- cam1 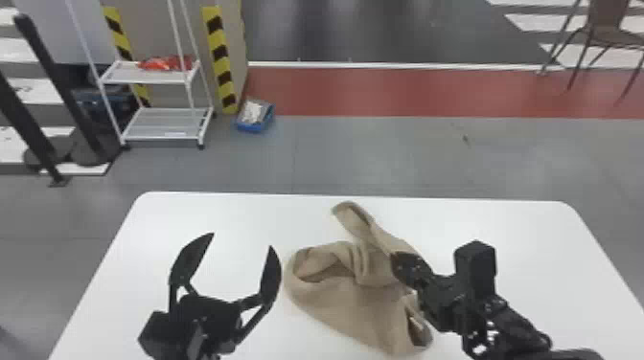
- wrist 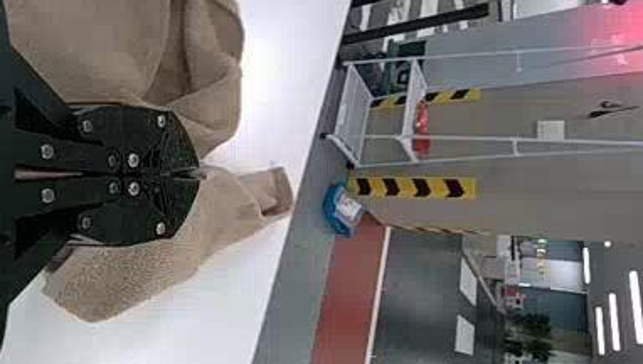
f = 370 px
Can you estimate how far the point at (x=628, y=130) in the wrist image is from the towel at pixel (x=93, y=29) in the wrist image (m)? 2.26 m
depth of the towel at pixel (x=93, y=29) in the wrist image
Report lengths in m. 0.28 m
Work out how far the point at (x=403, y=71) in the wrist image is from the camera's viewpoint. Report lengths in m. 2.63 m
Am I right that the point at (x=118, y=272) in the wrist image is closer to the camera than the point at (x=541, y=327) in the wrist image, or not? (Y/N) Y
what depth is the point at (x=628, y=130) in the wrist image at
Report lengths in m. 1.78 m
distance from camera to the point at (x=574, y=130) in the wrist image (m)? 1.90 m
